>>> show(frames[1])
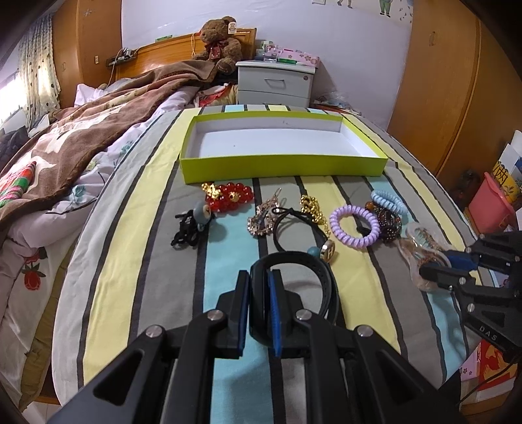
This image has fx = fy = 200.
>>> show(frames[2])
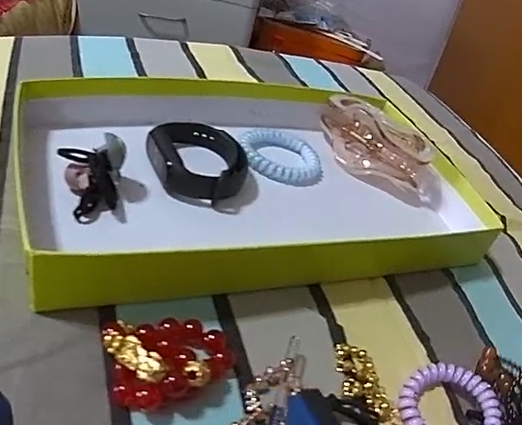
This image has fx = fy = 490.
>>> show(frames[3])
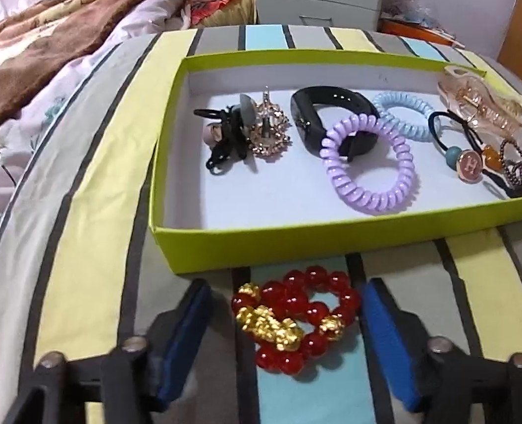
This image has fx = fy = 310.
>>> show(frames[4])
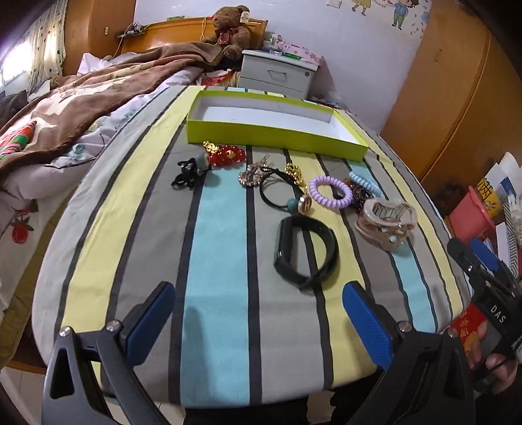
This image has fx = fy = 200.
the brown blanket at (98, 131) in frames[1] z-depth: 17.6 inches.
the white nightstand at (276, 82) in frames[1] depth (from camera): 32.8 inches.
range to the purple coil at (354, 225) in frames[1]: 7.6 inches.
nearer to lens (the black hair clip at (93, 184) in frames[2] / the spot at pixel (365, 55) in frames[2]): The black hair clip at (93, 184) in frames[2].
